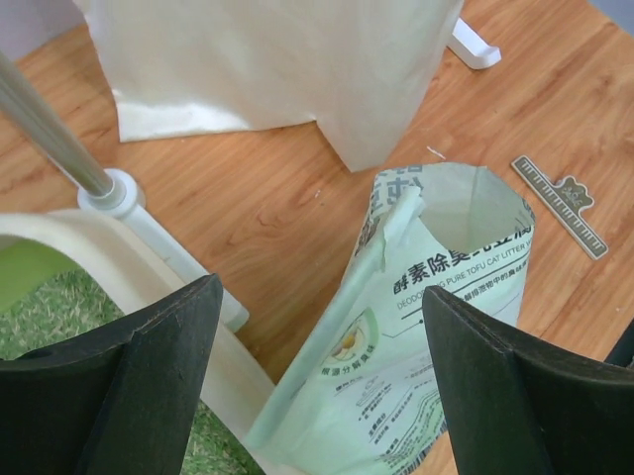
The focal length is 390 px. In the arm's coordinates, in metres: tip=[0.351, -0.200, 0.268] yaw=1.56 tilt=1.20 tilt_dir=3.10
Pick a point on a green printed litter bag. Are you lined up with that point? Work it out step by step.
Green printed litter bag: pixel (353, 410)
Spot straight below the gripper: (301, 338)
Error right in the image ~ 0.032 m
Error up in the image ~ -0.055 m
Image right, in the arm's axes = (cos(yaw), sin(yaw)) = (cos(1.56), sin(1.56)) = (0.011, 1.000)
Image up, in the arm's axes = (-sin(yaw), cos(yaw)) = (-1.000, 0.011)
Move = error right * image right + error up * image up = 0.032 * (0.011, 1.000) + (-0.055) * (-1.000, 0.011) = (0.055, 0.031) m
New position = tip + move = (0.351, -0.200) + (0.055, 0.031) = (0.406, -0.169) m
Distance to move = sqrt(0.055**2 + 0.031**2) = 0.063 m
Lined up (within 0.02 m)? 0.063 >= 0.02, so no
